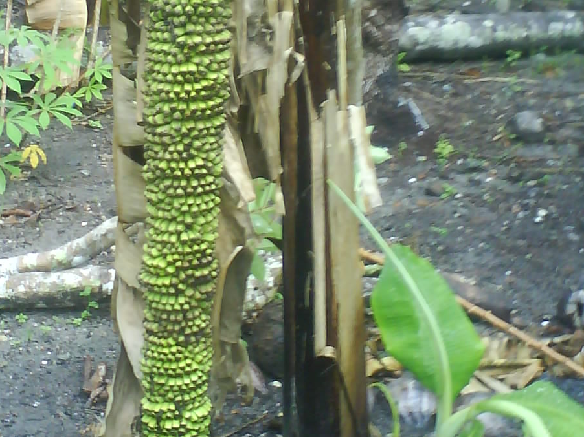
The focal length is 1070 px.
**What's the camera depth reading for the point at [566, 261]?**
283 centimeters

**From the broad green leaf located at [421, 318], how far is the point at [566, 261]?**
110 centimeters

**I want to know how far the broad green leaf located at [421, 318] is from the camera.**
189 centimeters

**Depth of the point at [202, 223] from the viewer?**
171 centimeters

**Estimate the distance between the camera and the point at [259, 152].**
190 centimeters

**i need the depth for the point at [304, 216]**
188 centimeters

